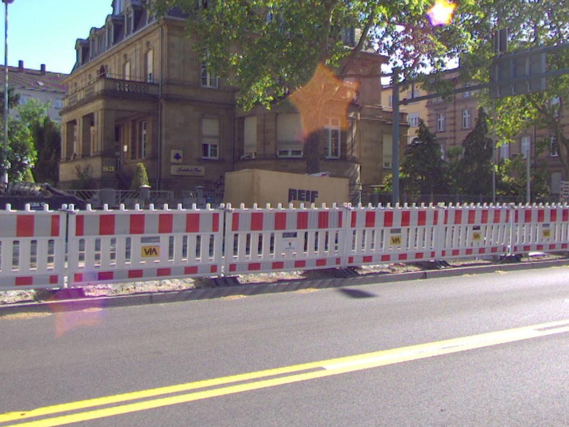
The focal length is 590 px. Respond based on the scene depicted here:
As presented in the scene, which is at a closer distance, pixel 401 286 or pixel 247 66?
pixel 401 286

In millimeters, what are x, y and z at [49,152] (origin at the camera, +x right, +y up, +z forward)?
(-19037, 4700, 46267)

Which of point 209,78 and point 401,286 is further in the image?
point 209,78

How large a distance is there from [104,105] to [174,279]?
23.2 metres

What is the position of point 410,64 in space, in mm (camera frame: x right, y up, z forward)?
(5222, 6050, 25240)

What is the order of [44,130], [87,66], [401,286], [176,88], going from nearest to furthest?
[401,286] < [176,88] < [87,66] < [44,130]

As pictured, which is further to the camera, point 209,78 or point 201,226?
point 209,78

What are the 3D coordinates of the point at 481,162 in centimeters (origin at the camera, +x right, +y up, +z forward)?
(1290, 329, 4044)

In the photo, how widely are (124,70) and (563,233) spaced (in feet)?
102

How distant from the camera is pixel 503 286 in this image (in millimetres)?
9470

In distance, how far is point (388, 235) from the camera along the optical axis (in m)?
27.3

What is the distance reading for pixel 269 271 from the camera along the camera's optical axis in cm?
1141

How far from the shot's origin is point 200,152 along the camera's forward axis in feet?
112

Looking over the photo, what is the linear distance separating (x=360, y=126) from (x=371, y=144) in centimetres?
155

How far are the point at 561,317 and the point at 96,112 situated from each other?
28.5m

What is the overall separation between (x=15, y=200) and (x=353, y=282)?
13.5 m

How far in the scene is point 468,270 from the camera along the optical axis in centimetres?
1088

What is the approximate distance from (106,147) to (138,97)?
3.32 m

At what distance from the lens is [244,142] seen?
34.6 m

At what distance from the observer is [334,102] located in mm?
33528

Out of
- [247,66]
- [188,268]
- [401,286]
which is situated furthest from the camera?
[247,66]

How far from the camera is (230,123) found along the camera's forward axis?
1373 inches

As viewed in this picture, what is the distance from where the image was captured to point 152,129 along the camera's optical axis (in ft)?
107
